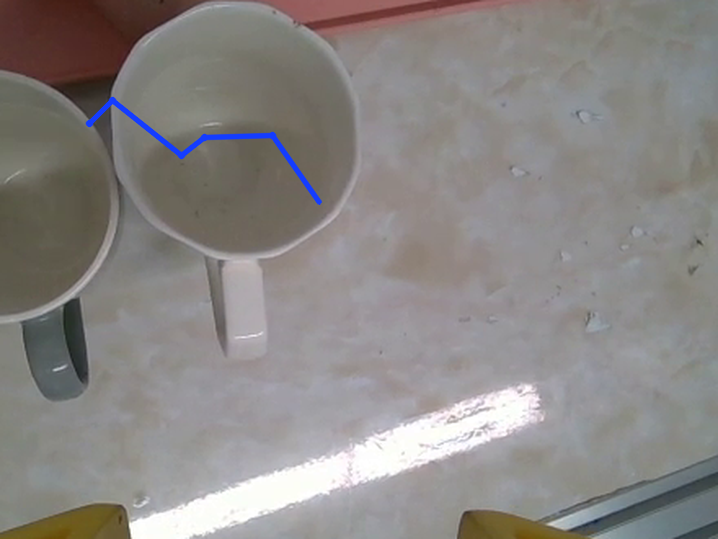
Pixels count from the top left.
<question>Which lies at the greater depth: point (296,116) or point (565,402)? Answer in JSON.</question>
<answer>{"value": "point (565,402)"}</answer>
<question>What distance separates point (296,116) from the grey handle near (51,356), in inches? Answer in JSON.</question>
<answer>{"value_in": 5.2}</answer>
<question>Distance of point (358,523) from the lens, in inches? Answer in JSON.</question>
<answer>{"value_in": 13.3}</answer>
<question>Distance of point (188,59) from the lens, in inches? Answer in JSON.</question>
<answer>{"value_in": 9.0}</answer>
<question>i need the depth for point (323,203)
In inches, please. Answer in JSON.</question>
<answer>{"value_in": 8.9}</answer>
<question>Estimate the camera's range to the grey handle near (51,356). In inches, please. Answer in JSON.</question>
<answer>{"value_in": 8.4}</answer>
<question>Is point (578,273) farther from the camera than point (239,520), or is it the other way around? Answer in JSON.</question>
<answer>{"value": "point (578,273)"}</answer>
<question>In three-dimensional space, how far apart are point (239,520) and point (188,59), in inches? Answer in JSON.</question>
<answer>{"value_in": 8.8}</answer>
